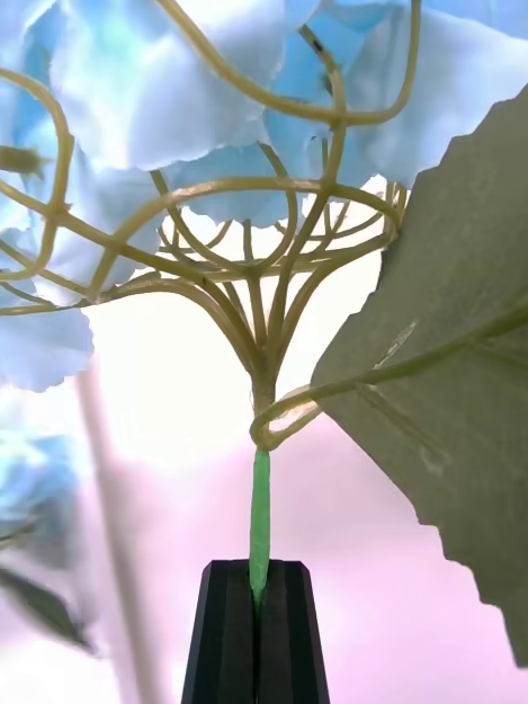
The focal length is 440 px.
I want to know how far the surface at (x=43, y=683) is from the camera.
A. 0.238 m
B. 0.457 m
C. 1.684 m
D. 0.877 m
A
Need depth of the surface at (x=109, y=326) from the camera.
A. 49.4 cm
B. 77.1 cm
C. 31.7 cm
C
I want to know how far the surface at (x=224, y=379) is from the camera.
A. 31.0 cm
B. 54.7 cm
A
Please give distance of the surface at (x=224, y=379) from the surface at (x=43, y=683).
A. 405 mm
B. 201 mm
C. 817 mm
B
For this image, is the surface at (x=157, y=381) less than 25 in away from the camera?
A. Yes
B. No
A
